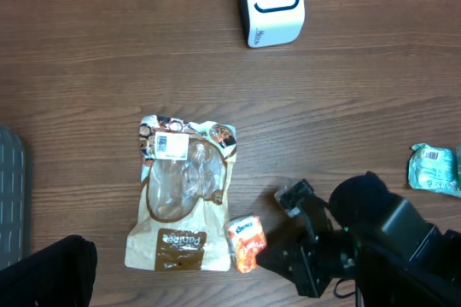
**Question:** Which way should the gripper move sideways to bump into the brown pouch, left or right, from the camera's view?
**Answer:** Left.

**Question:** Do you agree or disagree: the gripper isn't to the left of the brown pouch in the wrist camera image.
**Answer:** Agree.

